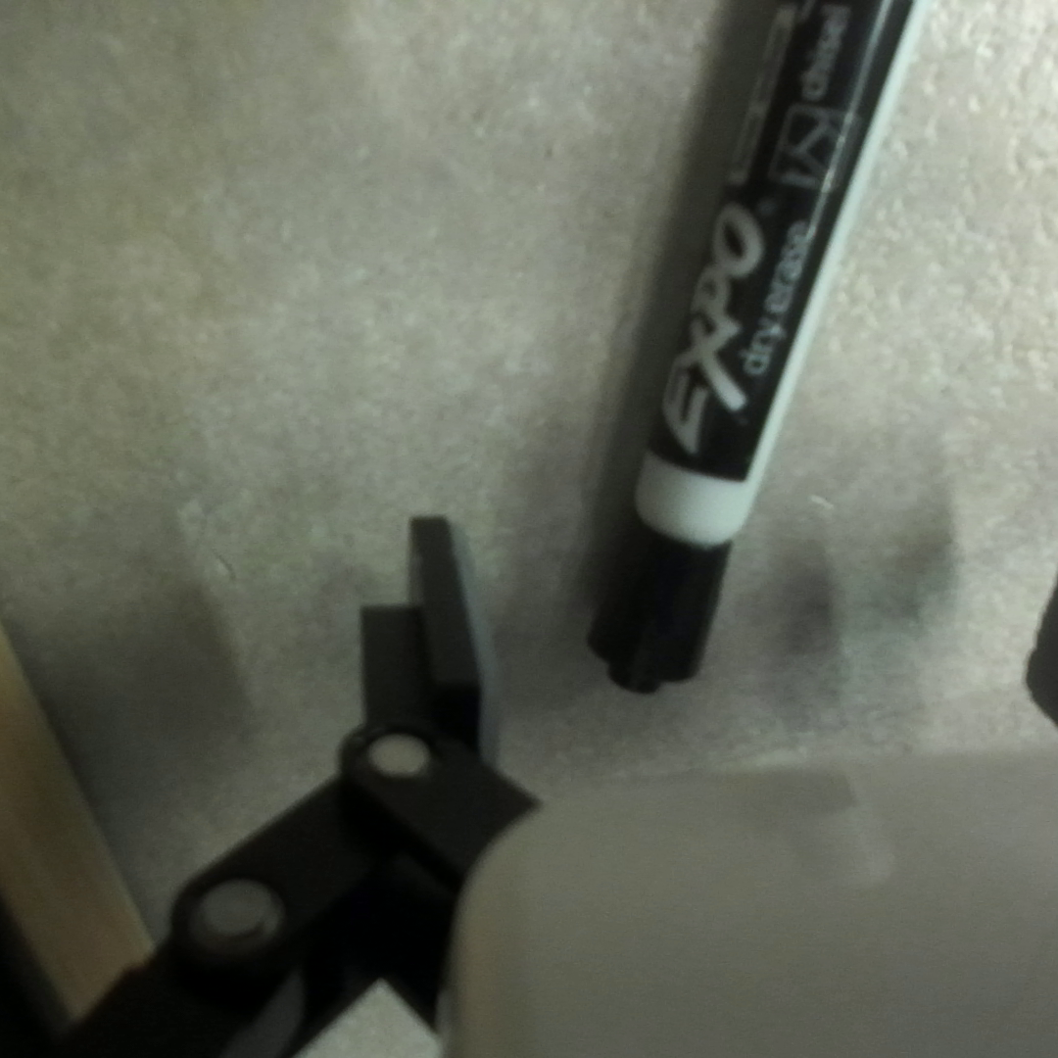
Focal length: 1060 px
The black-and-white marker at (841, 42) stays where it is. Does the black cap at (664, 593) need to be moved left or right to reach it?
Right.
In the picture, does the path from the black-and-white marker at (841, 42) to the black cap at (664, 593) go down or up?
Down.
